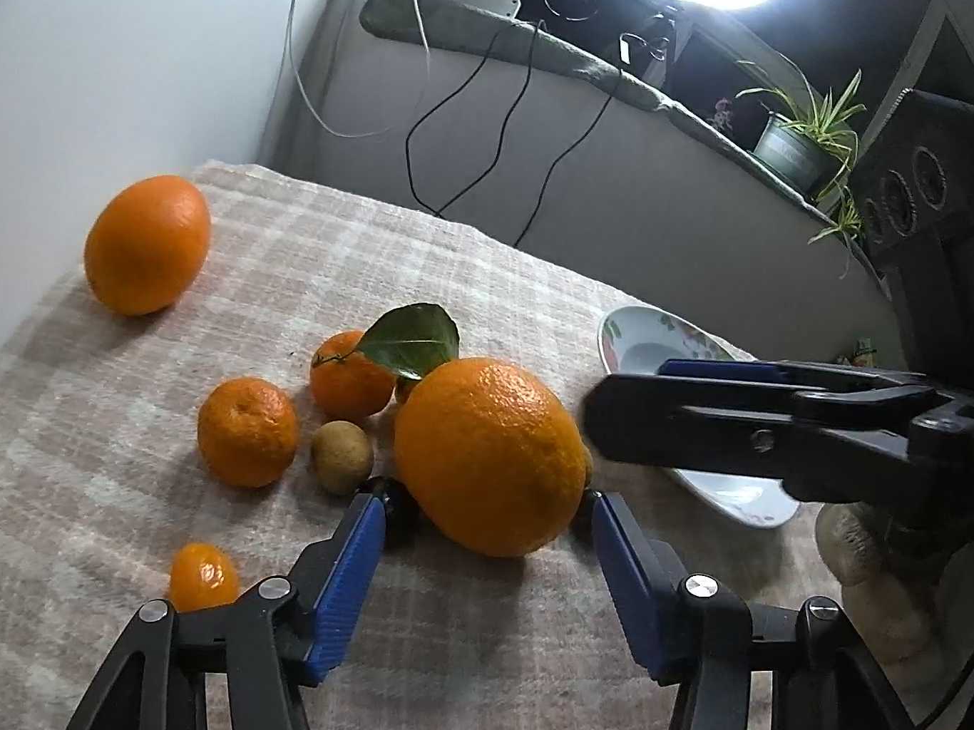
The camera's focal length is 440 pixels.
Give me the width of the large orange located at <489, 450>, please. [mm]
55
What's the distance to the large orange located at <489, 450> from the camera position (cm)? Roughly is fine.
13
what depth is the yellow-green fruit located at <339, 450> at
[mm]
150
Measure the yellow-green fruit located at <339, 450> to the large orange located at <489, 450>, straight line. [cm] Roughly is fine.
6
